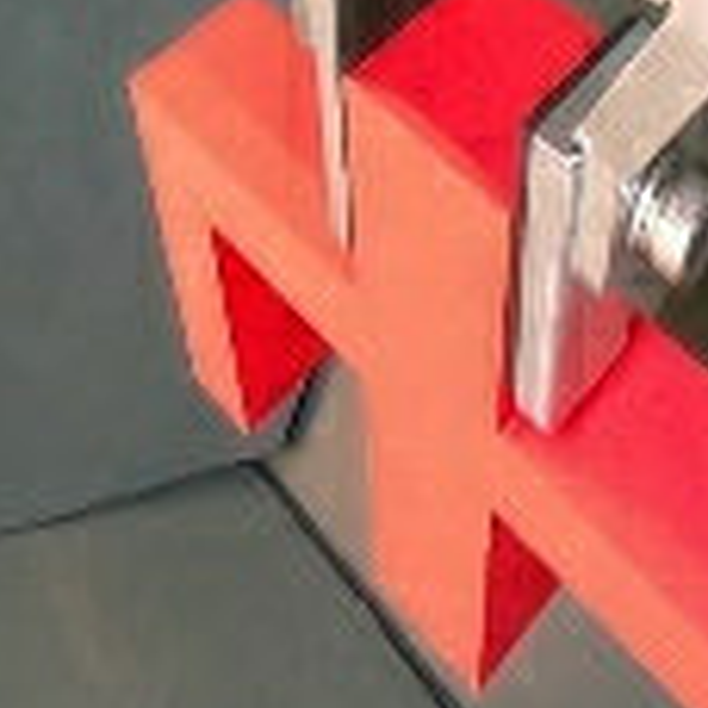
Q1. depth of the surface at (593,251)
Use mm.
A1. about 113 millimeters

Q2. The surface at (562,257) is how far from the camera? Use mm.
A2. about 116 millimeters

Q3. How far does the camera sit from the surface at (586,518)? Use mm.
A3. about 137 millimeters

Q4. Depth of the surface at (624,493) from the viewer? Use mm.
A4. about 139 millimeters

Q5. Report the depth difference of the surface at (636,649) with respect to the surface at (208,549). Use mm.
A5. about -388 millimeters

